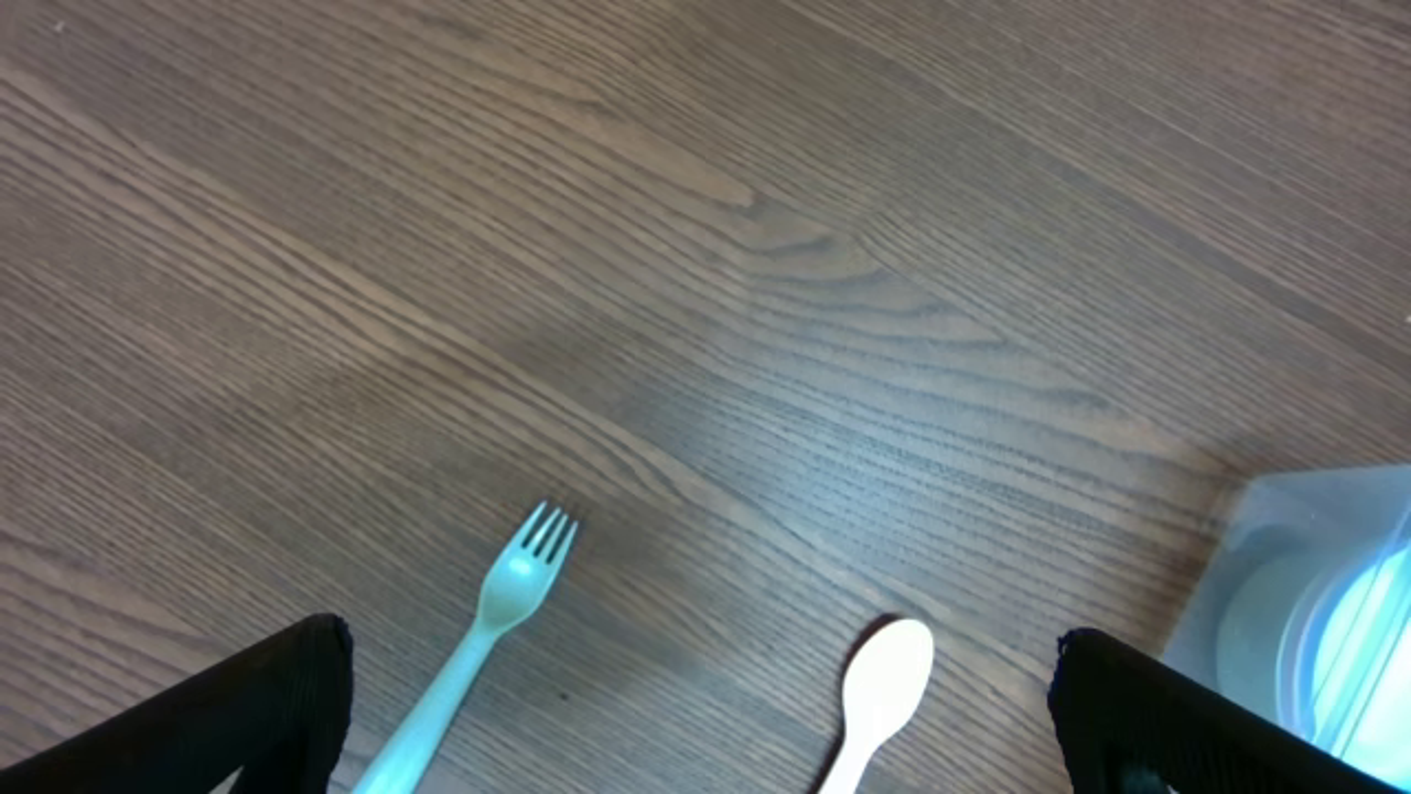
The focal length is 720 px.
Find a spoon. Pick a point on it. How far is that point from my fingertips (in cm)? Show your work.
Where the fingertips would meet: at (700, 653), depth ≈ 9.5 cm
Spoon: at (889, 669), depth ≈ 30.5 cm
Forward = object depth - fingertip depth = 30.5 - 9.5 = 21.0 cm
Right of the fingertips ≈ 7.9 cm
Down from the fingertips ≈ 8.1 cm
Distance = √(forward² + right² + down²) = √(21.0² + 7.9² + 8.1²) = 23.9 cm
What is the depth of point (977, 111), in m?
0.34
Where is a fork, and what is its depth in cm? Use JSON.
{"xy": [525, 570], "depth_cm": 29.7}
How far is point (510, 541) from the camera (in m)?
0.30
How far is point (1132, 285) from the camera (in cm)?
33.3
